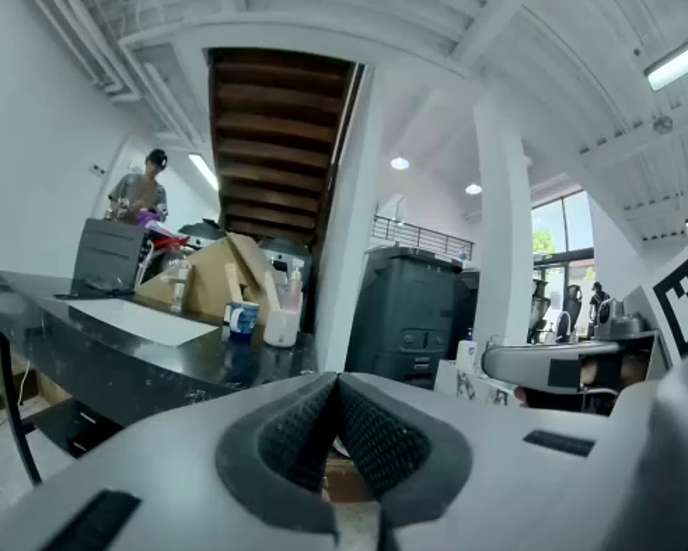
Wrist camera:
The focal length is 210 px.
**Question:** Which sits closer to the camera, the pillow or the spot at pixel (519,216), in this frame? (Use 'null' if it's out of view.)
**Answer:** null

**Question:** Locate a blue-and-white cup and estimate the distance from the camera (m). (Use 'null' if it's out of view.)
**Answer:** (243,321), 0.51 m

